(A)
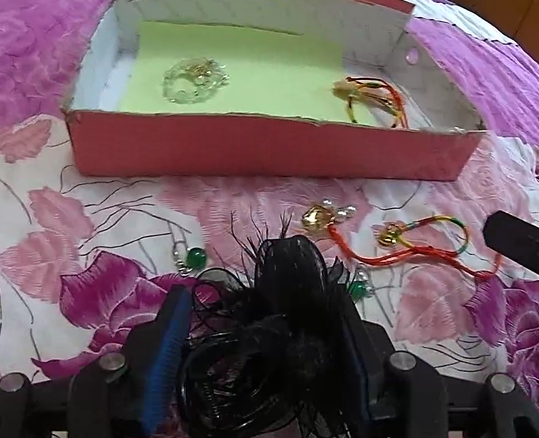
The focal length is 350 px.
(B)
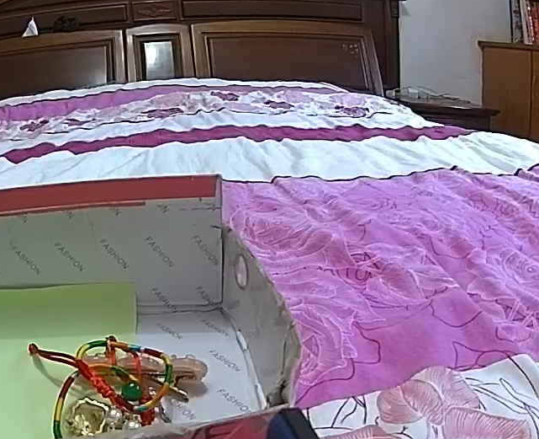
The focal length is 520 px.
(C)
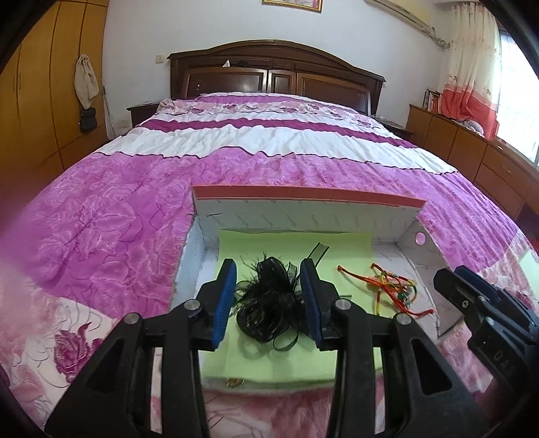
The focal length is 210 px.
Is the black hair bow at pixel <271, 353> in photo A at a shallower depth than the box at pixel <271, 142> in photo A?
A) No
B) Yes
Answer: B
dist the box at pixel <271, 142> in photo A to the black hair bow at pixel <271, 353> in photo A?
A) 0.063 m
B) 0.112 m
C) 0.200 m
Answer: B
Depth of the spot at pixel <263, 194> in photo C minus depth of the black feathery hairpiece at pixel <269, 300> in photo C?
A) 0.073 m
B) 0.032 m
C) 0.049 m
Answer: C
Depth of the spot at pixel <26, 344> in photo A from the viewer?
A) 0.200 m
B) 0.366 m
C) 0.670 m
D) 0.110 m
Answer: D
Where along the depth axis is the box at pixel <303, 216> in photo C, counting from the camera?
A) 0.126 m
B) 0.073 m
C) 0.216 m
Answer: C
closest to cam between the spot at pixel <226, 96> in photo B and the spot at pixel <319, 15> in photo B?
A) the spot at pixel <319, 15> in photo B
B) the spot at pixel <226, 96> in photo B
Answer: B
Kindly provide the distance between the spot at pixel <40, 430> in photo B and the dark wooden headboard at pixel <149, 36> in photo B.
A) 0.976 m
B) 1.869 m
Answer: B
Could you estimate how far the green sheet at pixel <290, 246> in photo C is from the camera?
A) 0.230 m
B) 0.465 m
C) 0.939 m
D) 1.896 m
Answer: A
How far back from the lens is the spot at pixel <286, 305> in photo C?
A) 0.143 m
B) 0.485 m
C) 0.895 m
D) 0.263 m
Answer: A
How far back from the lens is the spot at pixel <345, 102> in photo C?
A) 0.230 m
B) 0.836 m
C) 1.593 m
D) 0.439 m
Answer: C
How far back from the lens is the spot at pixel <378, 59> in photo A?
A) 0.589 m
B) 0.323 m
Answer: B
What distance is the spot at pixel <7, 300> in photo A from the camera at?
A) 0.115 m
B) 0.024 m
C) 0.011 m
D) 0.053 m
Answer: A
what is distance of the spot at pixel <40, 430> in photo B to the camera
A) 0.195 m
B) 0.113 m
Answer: A
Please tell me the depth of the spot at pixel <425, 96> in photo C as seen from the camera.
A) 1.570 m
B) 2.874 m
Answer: A
